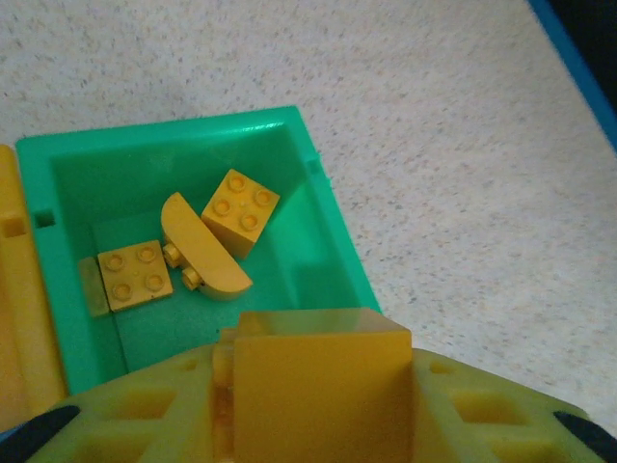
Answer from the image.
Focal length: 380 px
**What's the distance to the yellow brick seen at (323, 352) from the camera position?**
The yellow brick seen at (323, 352) sits about 6.9 cm away.

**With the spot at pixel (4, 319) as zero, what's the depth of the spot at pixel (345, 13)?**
20.9 cm more distance.

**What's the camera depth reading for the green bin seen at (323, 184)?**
It's about 17.8 cm away.

